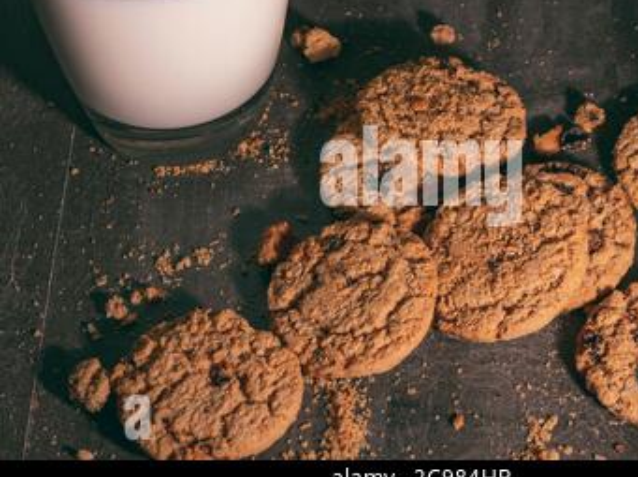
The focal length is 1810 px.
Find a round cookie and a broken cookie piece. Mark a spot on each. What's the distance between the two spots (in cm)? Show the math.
Round cookie: at (210, 388), depth ≈ 54.2 cm
Broken cookie piece: at (90, 386), depth ≈ 54.6 cm
Offset across the image ≈ 3.6 cm
Depth offset = 54.6 − 54.2 = 0.4 cm
Distance = √(offset across the image² + depth offset²) = √(3.6² + 0.4²) = 3.6 cm
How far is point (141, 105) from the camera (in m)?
0.562
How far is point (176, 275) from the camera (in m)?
0.569
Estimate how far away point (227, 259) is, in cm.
57.1
